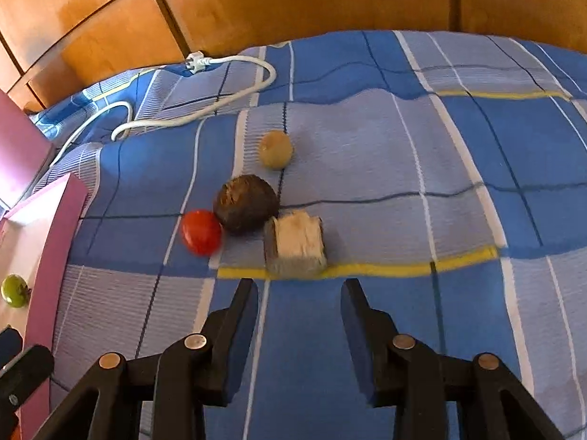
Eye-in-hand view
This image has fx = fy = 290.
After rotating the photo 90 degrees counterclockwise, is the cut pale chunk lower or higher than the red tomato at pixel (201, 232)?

higher

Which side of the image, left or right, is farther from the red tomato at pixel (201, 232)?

right

